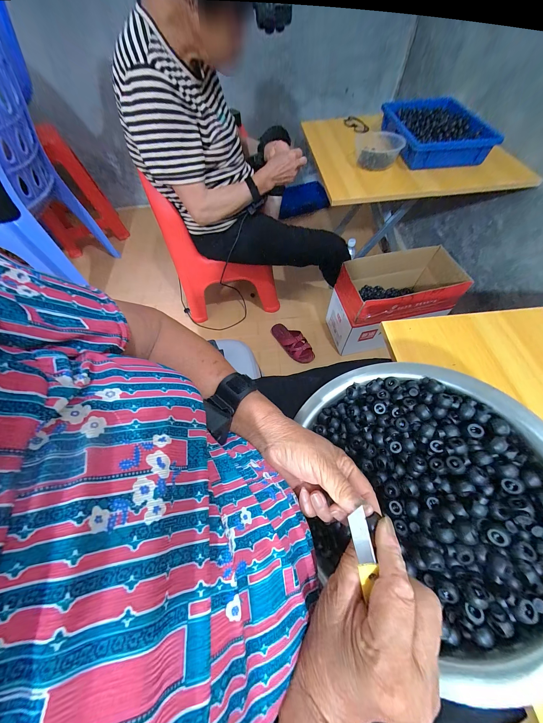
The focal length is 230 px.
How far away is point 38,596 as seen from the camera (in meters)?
0.10

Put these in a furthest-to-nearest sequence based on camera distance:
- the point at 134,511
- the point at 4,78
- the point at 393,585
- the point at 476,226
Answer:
1. the point at 476,226
2. the point at 4,78
3. the point at 393,585
4. the point at 134,511

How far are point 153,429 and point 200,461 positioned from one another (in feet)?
0.14

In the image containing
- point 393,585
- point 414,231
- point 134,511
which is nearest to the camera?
point 134,511

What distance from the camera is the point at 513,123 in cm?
76.7

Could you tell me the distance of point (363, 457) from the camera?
302mm

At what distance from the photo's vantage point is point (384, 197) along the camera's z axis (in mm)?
695

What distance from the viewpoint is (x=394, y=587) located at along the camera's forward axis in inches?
6.15

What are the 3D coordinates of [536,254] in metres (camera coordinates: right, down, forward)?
(0.812, -0.330, 0.720)

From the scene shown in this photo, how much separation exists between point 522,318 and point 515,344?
60 mm

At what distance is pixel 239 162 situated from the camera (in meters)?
0.73

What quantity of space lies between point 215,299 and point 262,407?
1002mm

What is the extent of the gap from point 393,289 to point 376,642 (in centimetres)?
109.1

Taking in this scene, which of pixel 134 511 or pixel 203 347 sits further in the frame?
pixel 203 347

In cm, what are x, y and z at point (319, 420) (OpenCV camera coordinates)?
(6.9, 8.6, 34.2)

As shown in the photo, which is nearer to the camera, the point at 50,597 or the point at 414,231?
the point at 50,597

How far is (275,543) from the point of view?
0.645 ft

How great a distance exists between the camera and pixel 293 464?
0.24m

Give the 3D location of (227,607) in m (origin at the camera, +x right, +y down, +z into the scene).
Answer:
(-0.028, 0.155, 0.147)

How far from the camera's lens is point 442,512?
243 millimetres

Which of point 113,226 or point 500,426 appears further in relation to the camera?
point 113,226

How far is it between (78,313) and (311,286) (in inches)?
45.28

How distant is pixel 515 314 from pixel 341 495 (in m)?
0.49
